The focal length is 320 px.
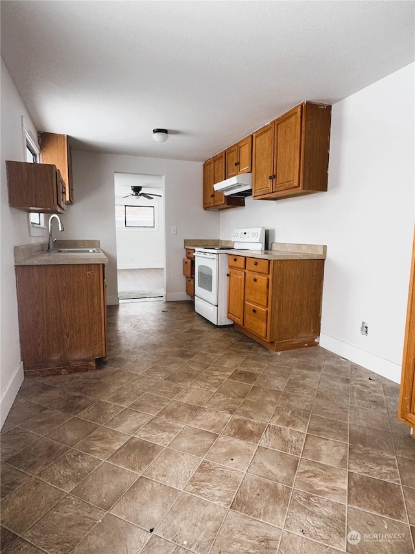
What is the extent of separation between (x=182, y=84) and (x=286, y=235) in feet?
6.02

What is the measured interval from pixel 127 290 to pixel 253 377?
4.13 meters

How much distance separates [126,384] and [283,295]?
1523 millimetres

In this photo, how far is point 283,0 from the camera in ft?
5.08

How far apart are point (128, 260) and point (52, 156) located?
20.3 feet

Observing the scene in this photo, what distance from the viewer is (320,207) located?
9.87ft

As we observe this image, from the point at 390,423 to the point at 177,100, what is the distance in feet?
9.45

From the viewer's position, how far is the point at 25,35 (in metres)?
1.84

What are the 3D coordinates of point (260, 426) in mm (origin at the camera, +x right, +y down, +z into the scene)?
(295, 833, 1761)

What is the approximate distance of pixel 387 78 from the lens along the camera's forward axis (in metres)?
2.29

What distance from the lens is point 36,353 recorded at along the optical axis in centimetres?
238

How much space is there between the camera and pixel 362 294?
2.58 metres

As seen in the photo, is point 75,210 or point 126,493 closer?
point 126,493

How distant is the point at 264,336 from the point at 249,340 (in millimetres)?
371

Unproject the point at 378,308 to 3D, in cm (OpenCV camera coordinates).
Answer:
(133, 25, 245)

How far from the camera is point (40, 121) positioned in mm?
3299

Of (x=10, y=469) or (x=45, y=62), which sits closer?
(x=10, y=469)

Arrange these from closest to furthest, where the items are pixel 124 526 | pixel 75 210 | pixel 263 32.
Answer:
pixel 124 526 < pixel 263 32 < pixel 75 210

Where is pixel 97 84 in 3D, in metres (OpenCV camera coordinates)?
(-0.86, -1.50, 2.46)

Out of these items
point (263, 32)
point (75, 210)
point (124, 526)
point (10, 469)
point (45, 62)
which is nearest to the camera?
point (124, 526)

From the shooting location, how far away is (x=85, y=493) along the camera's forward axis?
1.28 meters

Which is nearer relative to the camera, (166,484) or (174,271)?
(166,484)

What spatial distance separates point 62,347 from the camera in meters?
2.43
